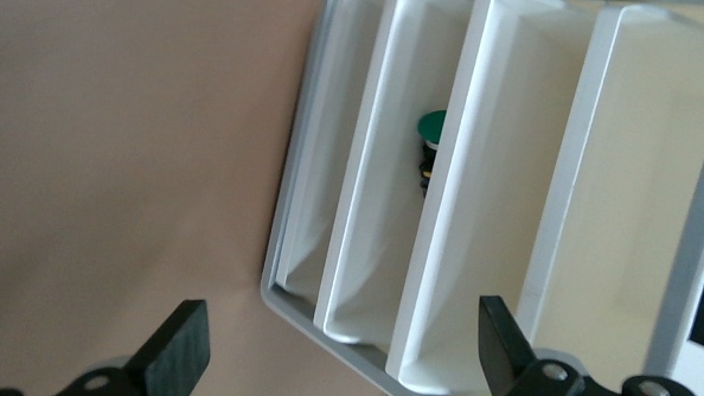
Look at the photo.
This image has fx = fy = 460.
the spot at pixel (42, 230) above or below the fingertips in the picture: above
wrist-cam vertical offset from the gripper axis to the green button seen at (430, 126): up: 5.1 cm
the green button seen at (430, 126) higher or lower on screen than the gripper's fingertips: higher
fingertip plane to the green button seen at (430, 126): 20.4 cm
